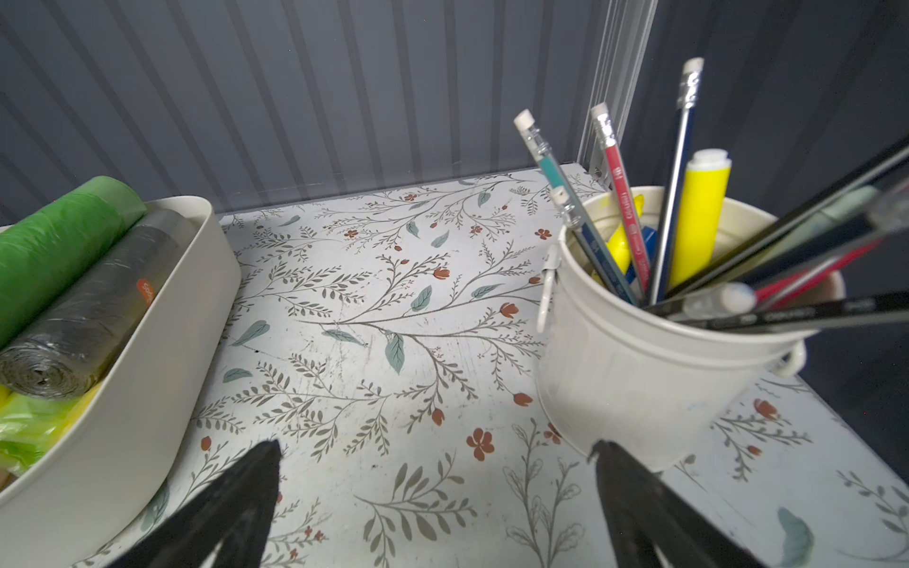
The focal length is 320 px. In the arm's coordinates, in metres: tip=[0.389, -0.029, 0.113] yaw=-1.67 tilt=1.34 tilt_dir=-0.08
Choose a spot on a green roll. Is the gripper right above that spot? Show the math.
Green roll: at (61, 257)
Going straight down, the gripper lands at: (455, 553)
Error right in the picture ≈ -0.240 m
Error up in the picture ≈ 0.118 m
Picture right, in the arm's axes = (cos(yaw), sin(yaw)) = (cos(-1.67), sin(-1.67)) = (-0.099, -0.995)
Picture up, in the arm's axes = (-sin(yaw), cos(yaw)) = (0.995, -0.099)
Move = error right * picture right + error up * picture up = -0.240 * (-0.099, -0.995) + 0.118 * (0.995, -0.099) = (0.141, 0.227) m
New position = tip + move = (0.389, -0.029) + (0.141, 0.227) = (0.530, 0.198) m
Length of the move = sqrt(0.141^2 + 0.227^2) = 0.267 m
Lined up (within 0.02 m)? 0.267 >= 0.02, so no
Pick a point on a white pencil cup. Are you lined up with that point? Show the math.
White pencil cup: at (639, 377)
Going straight down, the gripper lands at: (455, 553)
Error right in the picture ≈ 0.083 m
Error up in the picture ≈ 0.038 m
Picture right, in the arm's axes = (cos(yaw), sin(yaw)) = (cos(-1.67), sin(-1.67)) = (-0.099, -0.995)
Picture up, in the arm's axes = (-sin(yaw), cos(yaw)) = (0.995, -0.099)
Move = error right * picture right + error up * picture up = 0.083 * (-0.099, -0.995) + 0.038 * (0.995, -0.099) = (0.030, -0.086) m
New position = tip + move = (0.389, -0.029) + (0.030, -0.086) = (0.419, -0.115) m
Length of the move = sqrt(0.030^2 + (-0.086)^2) = 0.091 m
Lined up (within 0.02 m)? 0.091 >= 0.02, so no
